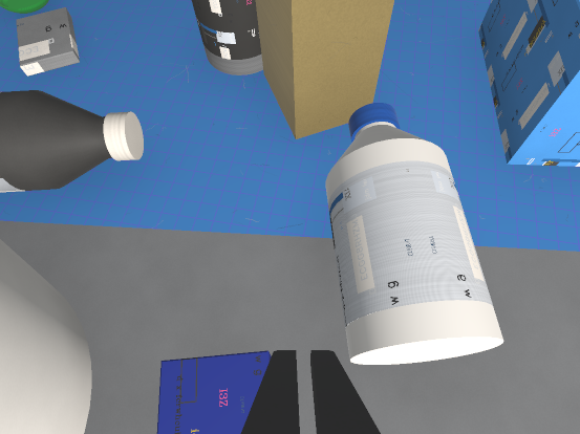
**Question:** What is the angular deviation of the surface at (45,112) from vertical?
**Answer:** 64 deg

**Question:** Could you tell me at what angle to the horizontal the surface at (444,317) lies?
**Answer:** 1 deg

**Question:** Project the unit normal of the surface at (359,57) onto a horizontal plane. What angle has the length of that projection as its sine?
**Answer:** 90 deg

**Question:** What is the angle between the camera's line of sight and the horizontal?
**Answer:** 61 deg

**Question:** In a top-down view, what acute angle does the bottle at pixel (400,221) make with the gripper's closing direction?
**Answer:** 86 deg

